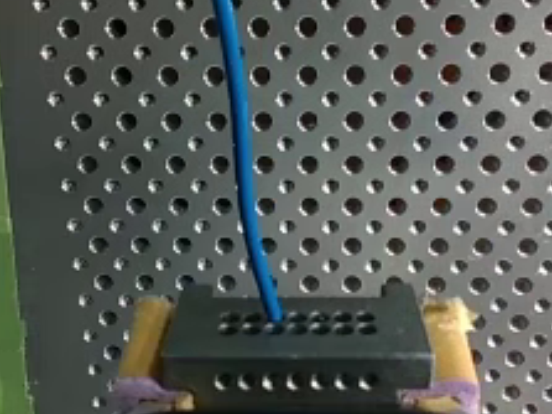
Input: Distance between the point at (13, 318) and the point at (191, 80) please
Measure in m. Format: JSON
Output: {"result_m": 0.153}
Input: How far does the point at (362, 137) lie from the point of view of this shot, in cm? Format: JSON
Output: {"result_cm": 32.6}
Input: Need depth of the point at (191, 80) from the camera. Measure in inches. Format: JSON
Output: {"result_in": 12.7}
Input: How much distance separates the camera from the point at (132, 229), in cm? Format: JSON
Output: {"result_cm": 35.0}
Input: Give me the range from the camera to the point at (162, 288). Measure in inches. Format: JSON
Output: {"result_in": 14.2}
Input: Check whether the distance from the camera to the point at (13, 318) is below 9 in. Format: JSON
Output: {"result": false}
